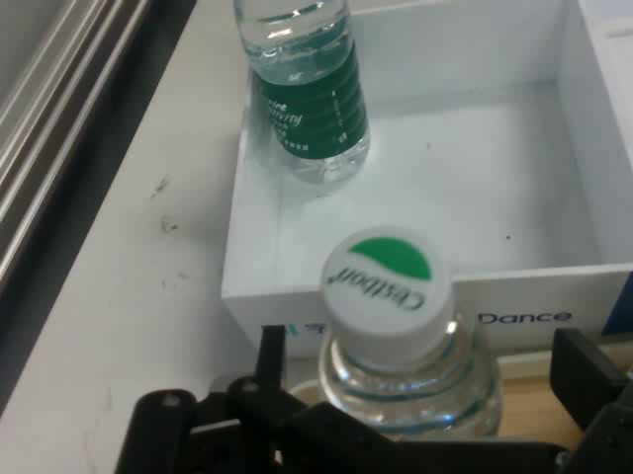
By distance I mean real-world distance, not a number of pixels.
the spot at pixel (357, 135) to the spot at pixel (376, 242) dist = 238 millimetres.
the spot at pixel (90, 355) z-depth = 369 millimetres.
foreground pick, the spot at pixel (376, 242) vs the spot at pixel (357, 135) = The spot at pixel (376, 242).
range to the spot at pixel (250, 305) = 287 millimetres.
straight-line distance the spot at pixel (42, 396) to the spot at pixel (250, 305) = 164 millimetres.
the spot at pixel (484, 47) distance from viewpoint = 390 millimetres.
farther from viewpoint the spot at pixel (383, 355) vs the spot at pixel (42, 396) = The spot at pixel (42, 396).
